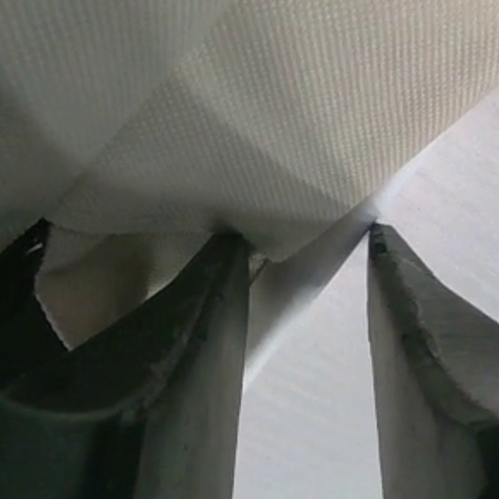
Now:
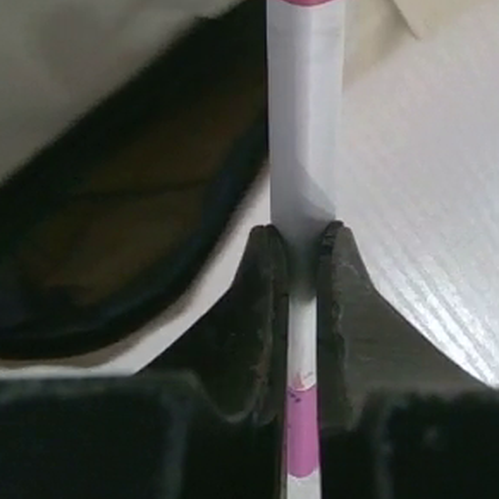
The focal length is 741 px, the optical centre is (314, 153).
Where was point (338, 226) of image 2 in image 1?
on the gripper
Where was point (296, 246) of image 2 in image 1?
on the gripper
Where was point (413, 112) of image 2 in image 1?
hidden
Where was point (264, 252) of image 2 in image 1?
on the gripper
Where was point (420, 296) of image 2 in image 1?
out of view
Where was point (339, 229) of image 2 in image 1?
on the gripper
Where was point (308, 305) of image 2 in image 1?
on the gripper
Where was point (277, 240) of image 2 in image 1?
on the gripper
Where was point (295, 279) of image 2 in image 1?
on the gripper
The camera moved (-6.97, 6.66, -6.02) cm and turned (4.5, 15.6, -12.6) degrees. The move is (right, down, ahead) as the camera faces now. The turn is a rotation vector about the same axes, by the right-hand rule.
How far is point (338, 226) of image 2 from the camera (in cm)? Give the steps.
Match in image 1: it moves with the camera, so can't triangulate
Estimated depth ≈ 13.7 cm
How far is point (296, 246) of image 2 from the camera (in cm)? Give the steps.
Match in image 1: it moves with the camera, so can't triangulate
Estimated depth ≈ 13.0 cm
